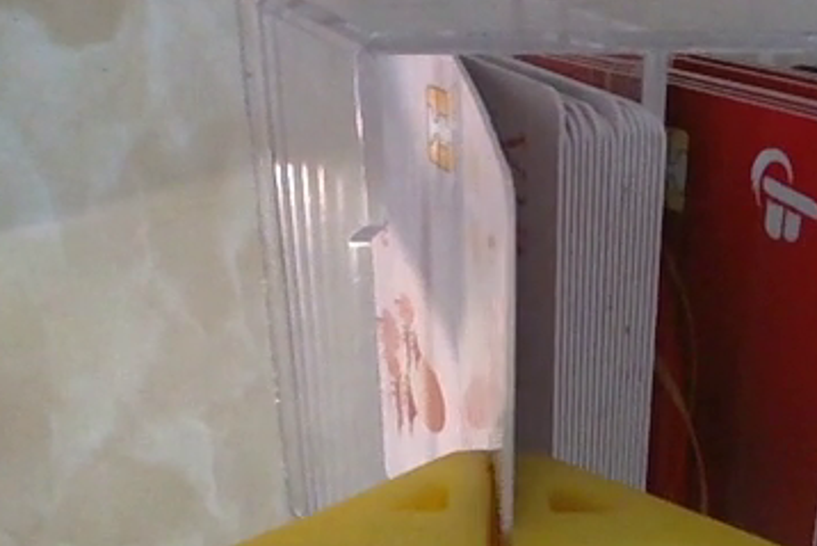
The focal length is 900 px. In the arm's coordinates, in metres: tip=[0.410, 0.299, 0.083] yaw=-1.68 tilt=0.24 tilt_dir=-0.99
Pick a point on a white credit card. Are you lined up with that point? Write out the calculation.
White credit card: pixel (441, 268)
Spot straight below the gripper: (461, 368)
Gap right in the image ≈ -0.002 m
Gap up in the image ≈ 0.014 m
Image right, in the arm's axes = (cos(yaw), sin(yaw)) = (cos(-1.68), sin(-1.68)) = (-0.109, -0.994)
Image up, in the arm's axes = (-sin(yaw), cos(yaw)) = (0.994, -0.109)
Move = gap right × image right + gap up × image up = -0.002 × (-0.109, -0.994) + 0.014 × (0.994, -0.109) = (0.014, 0.000) m
Target = tip + move = (0.410, 0.299) + (0.014, 0.000) = (0.424, 0.299) m
Length of the move = √(0.014² + 0.000²) = 0.014 m
Lined up (within 0.02 m)? 0.014 < 0.02, so yes
